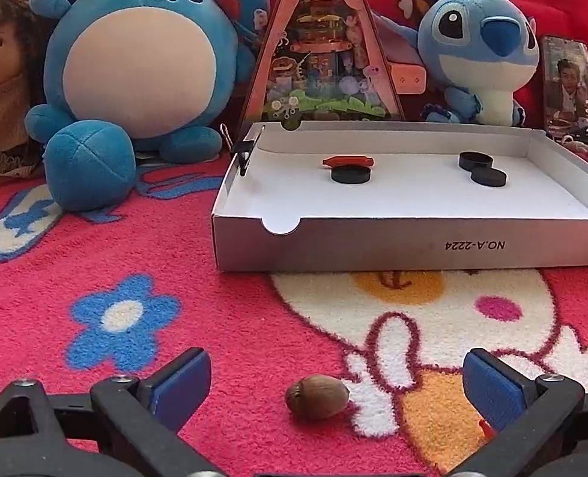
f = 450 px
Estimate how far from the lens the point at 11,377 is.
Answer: Approx. 17.8 cm
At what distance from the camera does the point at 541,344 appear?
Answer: Approx. 19.3 cm
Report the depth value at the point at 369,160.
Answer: Approx. 39.8 cm
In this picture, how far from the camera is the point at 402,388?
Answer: Approx. 17.7 cm
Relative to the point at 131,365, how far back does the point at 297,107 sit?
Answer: Approx. 26.4 cm
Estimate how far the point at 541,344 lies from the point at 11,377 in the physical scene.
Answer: Approx. 26.0 cm
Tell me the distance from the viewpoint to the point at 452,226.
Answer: Approx. 23.6 cm
